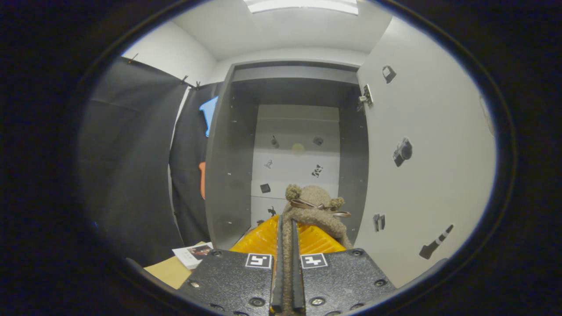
the spot at (177, 142) camera distance ... 81.8 centimetres
lens-to-small white booklet at (193, 254) distance ... 45.2 centimetres
which farther the spot at (271, 77) or the spot at (181, 224) ... The spot at (181, 224)
camera depth of the dark grey shoe cabinet at (228, 175) ... 36.8 centimetres
